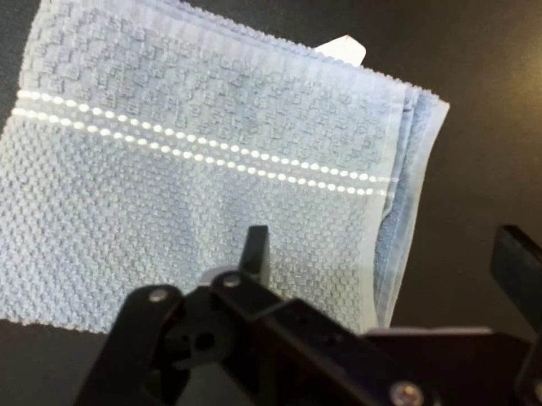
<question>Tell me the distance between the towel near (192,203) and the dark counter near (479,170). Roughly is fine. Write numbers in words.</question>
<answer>Seven inches.</answer>
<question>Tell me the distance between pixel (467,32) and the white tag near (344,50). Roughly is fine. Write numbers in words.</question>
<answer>Three inches.</answer>
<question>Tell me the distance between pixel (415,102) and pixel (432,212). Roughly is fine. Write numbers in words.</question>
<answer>Three inches.</answer>
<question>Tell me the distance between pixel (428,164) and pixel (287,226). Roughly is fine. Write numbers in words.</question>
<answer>Four inches.</answer>
